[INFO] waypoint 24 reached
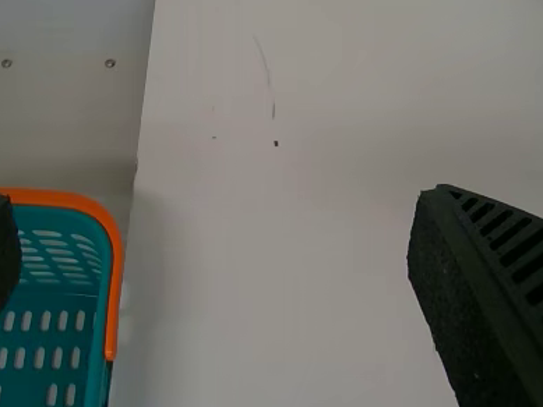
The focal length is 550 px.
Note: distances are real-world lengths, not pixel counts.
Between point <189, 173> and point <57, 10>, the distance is 33.1 centimetres.
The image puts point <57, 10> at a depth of 65.1 centimetres.
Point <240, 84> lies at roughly 52.6 centimetres from the camera.
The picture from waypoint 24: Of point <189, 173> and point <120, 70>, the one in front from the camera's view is point <189, 173>.
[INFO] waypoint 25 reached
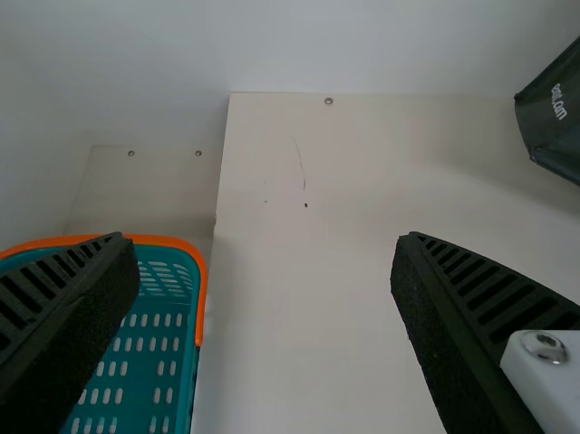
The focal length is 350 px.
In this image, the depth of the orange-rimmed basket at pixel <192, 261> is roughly 41.0 centimetres.
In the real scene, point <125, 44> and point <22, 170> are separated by 26.7 centimetres, point to point.
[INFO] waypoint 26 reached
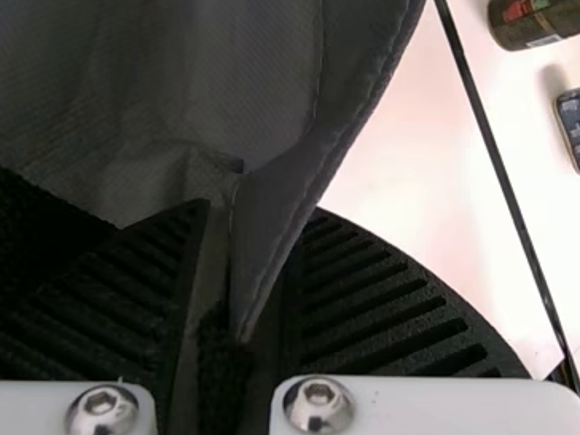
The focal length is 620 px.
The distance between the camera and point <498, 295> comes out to 54.4 centimetres.
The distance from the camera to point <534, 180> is 60.7 centimetres.
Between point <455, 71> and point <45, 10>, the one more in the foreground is point <45, 10>.
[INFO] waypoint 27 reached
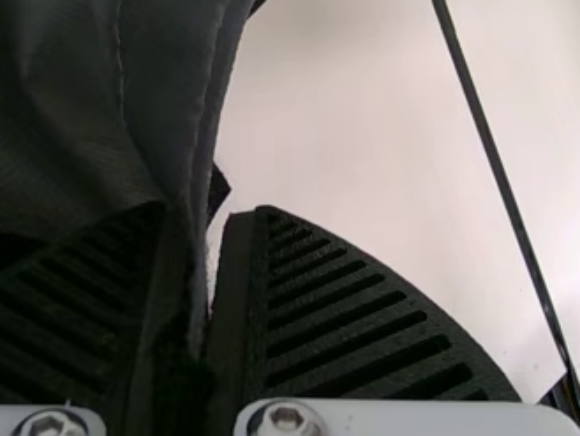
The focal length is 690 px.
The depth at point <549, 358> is 59.1 centimetres.
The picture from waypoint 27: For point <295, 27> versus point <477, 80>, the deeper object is point <477, 80>.
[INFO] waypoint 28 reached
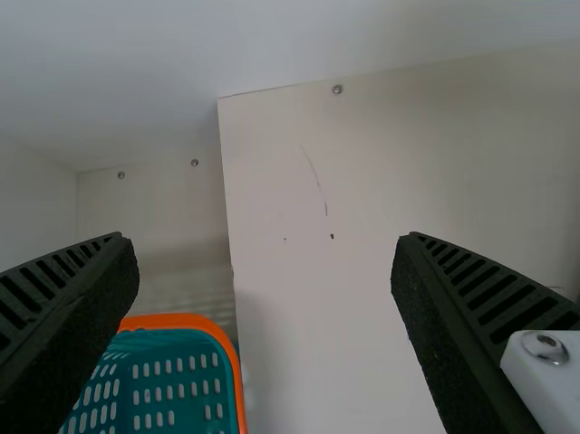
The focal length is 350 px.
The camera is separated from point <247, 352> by 40.9 centimetres.
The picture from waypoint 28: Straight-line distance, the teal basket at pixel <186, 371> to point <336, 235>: 25.5 centimetres.
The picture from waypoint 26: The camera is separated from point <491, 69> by 58.9 centimetres.
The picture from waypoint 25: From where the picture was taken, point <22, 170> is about 57.1 centimetres away.
